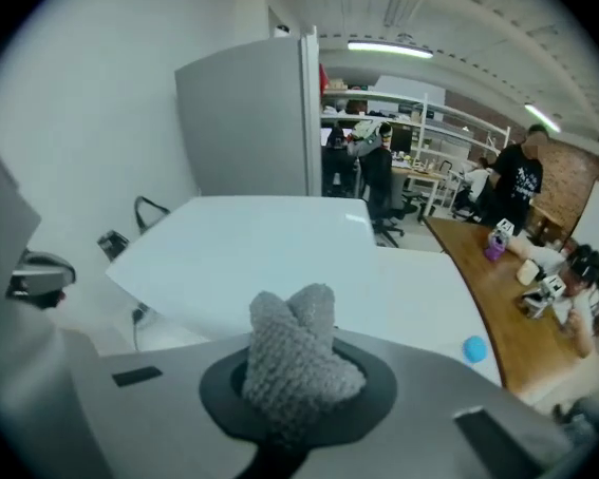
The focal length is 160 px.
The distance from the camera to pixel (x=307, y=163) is 59 centimeters.
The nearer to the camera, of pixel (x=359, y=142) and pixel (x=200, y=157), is pixel (x=200, y=157).
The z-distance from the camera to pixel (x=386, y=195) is 141 centimeters.
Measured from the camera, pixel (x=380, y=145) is 123 centimeters away.
